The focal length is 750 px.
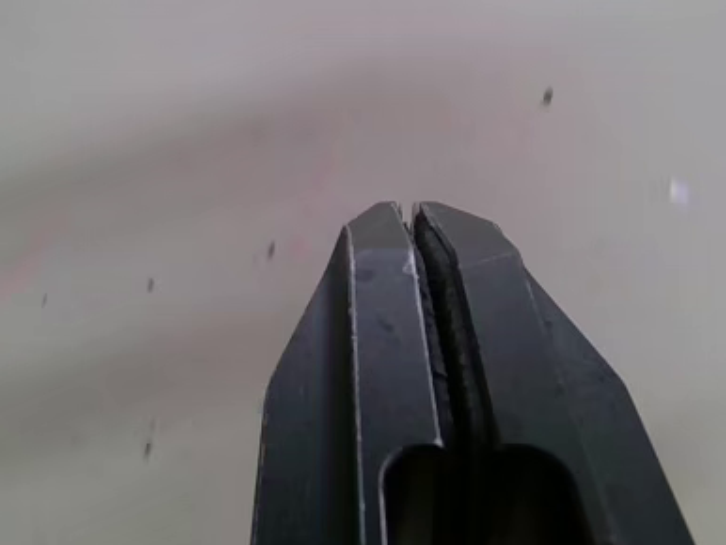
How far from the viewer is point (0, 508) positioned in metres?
0.11

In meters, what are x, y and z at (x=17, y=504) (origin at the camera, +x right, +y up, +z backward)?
(-0.053, -0.036, -0.113)

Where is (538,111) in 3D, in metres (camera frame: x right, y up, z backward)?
(0.044, 0.040, -0.186)

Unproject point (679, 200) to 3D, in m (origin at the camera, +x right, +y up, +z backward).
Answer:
(0.079, 0.018, -0.191)

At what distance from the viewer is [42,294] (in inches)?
5.09

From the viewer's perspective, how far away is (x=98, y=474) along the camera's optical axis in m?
0.12

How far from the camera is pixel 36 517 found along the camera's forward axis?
0.11 meters

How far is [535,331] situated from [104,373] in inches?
3.29

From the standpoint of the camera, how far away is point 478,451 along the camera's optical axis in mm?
63

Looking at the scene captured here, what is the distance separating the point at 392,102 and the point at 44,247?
84 mm

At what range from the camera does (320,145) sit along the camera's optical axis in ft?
0.53

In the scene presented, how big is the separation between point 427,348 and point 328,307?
0.01m

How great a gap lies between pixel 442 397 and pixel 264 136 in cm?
10.3

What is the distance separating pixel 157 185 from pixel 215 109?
23mm

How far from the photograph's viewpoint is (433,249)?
0.08 meters

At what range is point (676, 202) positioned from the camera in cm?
19.0

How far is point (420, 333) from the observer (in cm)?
7.1

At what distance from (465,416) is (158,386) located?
77 mm
